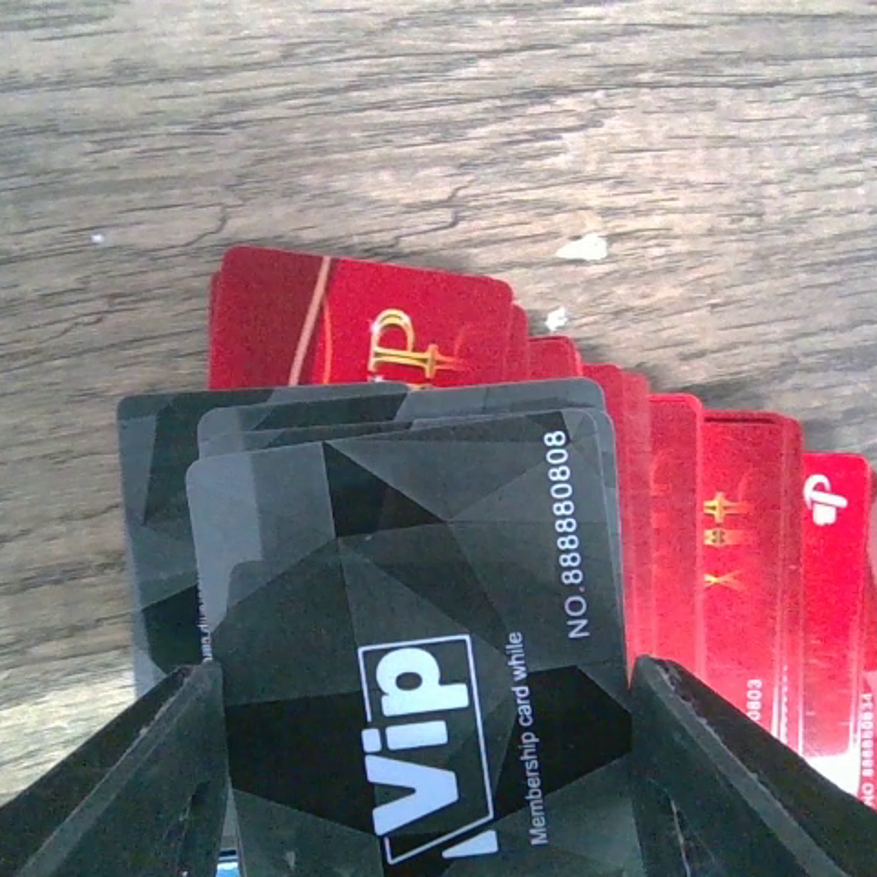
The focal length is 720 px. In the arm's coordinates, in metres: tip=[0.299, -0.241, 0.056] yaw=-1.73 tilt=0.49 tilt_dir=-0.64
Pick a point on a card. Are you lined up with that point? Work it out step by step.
Card: at (415, 653)
Where the gripper would land: (430, 705)
Error right in the image ≈ -0.002 m
Error up in the image ≈ 0.008 m
Image right, in the arm's axes = (cos(yaw), sin(yaw)) = (cos(-1.73), sin(-1.73)) = (-0.159, -0.987)
Image up, in the arm's axes = (-sin(yaw), cos(yaw)) = (0.987, -0.159)
Move = error right · image right + error up · image up = -0.002 · (-0.159, -0.987) + 0.008 · (0.987, -0.159) = (0.008, 0.001) m
Goal = tip + move = (0.299, -0.241) + (0.008, 0.001) = (0.307, -0.240) m
Length of the move = √(0.008² + 0.001²) = 0.008 m
Lined up (within 0.02 m)? 0.008 < 0.02, so yes
